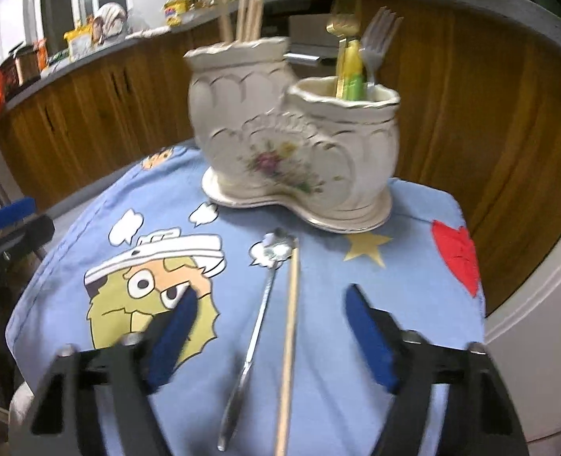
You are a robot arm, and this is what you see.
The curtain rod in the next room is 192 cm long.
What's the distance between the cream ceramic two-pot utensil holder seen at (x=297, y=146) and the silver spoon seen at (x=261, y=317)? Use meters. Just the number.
0.119
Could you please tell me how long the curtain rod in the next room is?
The curtain rod is 192 cm long.
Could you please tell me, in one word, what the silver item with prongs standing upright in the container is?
Fork
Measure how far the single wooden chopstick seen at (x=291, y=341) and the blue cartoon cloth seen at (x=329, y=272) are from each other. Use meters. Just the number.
0.063
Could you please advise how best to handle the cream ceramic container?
Gently, keeping it upright.
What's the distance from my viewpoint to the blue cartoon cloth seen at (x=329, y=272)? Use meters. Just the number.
0.185
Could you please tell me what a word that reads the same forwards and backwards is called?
A palindrome
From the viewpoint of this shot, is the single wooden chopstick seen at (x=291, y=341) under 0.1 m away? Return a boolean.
False
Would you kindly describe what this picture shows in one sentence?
A robot gripper is over a blue cartoon-printed cloth where a metal utensil and a thin wooden stick lie in front of a cream ceramic holder with utensils in it.
